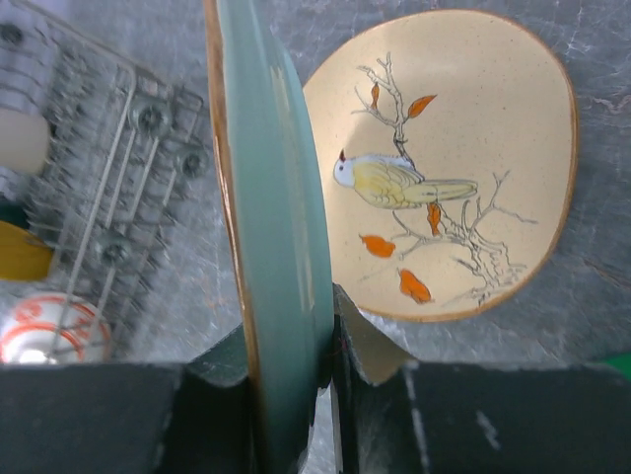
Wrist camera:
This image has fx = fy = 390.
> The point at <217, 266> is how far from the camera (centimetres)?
37.8 cm
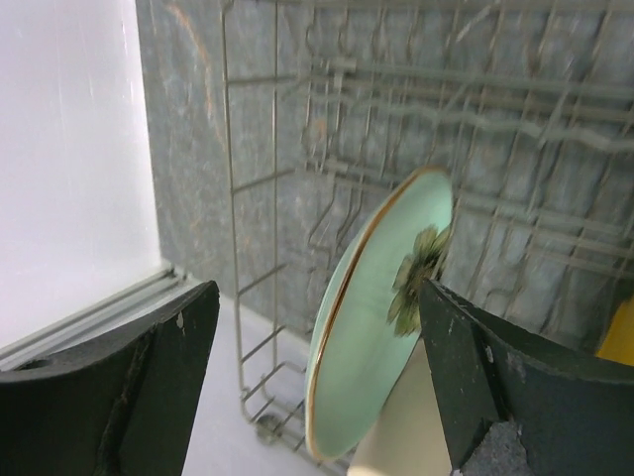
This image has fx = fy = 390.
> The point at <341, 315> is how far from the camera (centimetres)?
19.3 cm
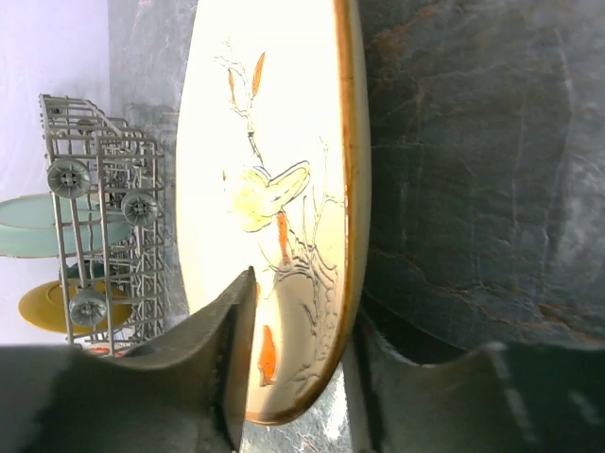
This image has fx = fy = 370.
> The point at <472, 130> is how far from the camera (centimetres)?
10.2 cm
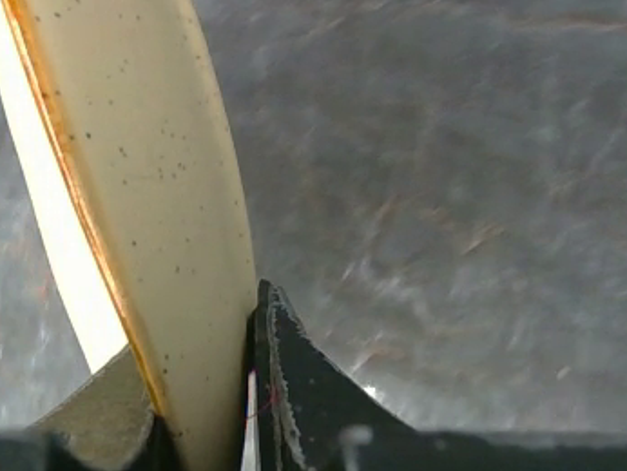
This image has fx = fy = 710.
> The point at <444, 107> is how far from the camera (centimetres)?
22.6 cm
